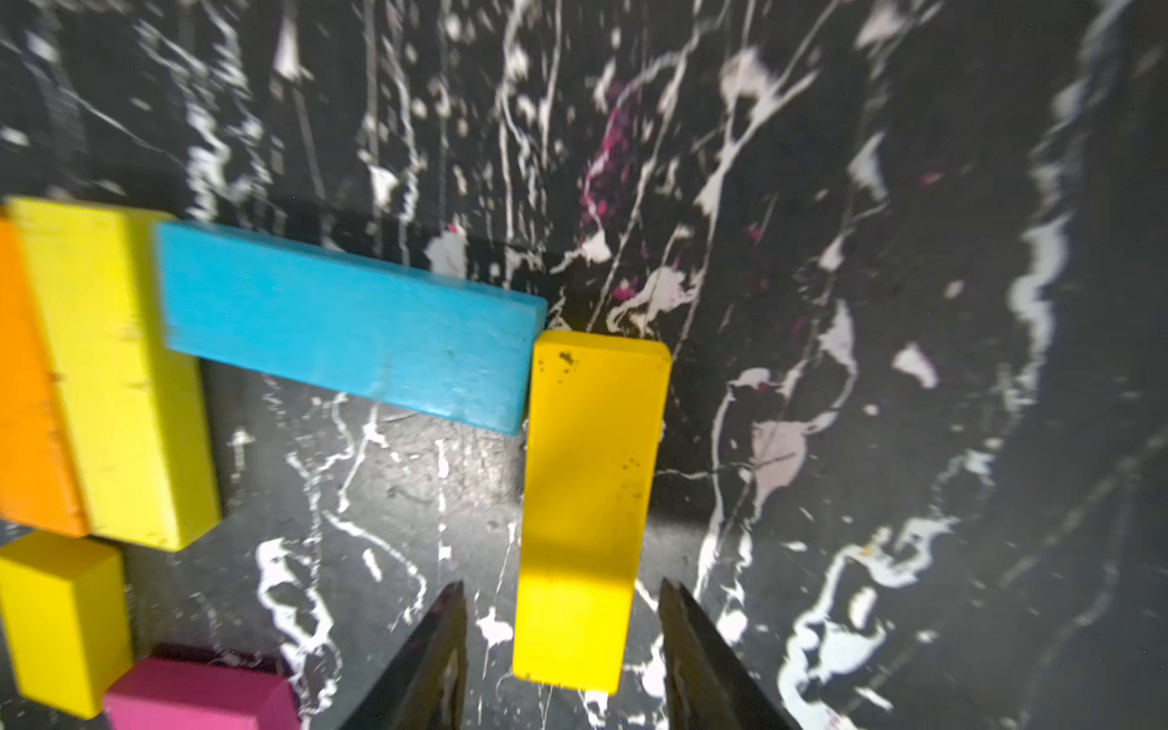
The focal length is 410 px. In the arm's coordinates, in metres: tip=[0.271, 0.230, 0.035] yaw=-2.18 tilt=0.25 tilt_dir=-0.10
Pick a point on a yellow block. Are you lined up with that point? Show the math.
Yellow block: pixel (598, 378)
Going straight down, the gripper lands at: (573, 576)
Gap right in the picture ≈ 0.005 m
Gap up in the picture ≈ 0.049 m
Picture right, in the arm's axes = (cos(yaw), sin(yaw)) = (cos(-2.18), sin(-2.18)) = (-0.572, -0.820)
Picture up, in the arm's axes = (-sin(yaw), cos(yaw)) = (0.820, -0.572)
Move = gap right × picture right + gap up × picture up = 0.005 × (-0.572, -0.820) + 0.049 × (0.820, -0.572) = (0.037, -0.032) m
Goal = tip + move = (0.271, 0.230) + (0.037, -0.032) = (0.308, 0.198) m
Length of the move = √(0.037² + (-0.032)²) = 0.049 m
Lined up (within 0.02 m)? 0.049 ≥ 0.02, so no
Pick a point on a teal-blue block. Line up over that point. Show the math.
Teal-blue block: pixel (371, 328)
Going straight down, the gripper lands at: (573, 576)
Gap right in the picture ≈ -0.047 m
Gap up in the picture ≈ 0.057 m
Picture right, in the arm's axes = (cos(yaw), sin(yaw)) = (cos(-2.18), sin(-2.18)) = (-0.572, -0.820)
Picture up, in the arm's axes = (-sin(yaw), cos(yaw)) = (0.820, -0.572)
Move = gap right × picture right + gap up × picture up = -0.047 × (-0.572, -0.820) + 0.057 × (0.820, -0.572) = (0.074, 0.006) m
Goal = tip + move = (0.271, 0.230) + (0.074, 0.006) = (0.345, 0.236) m
Length of the move = √(0.074² + 0.006²) = 0.074 m
Lined up before the move (within 0.02 m)? 0.074 ≥ 0.02, so no
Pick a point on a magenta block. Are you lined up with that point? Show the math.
Magenta block: pixel (176, 695)
Going straight down, the gripper lands at: (573, 576)
Gap right in the picture ≈ -0.140 m
Gap up in the picture ≈ -0.068 m
Picture right, in the arm's axes = (cos(yaw), sin(yaw)) = (cos(-2.18), sin(-2.18)) = (-0.572, -0.820)
Picture up, in the arm's axes = (-sin(yaw), cos(yaw)) = (0.820, -0.572)
Move = gap right × picture right + gap up × picture up = -0.140 × (-0.572, -0.820) + (-0.068) × (0.820, -0.572) = (0.024, 0.154) m
Goal = tip + move = (0.271, 0.230) + (0.024, 0.154) = (0.295, 0.384) m
Length of the move = √(0.024² + 0.154²) = 0.156 m
Lined up (within 0.02 m)? 0.156 ≥ 0.02, so no
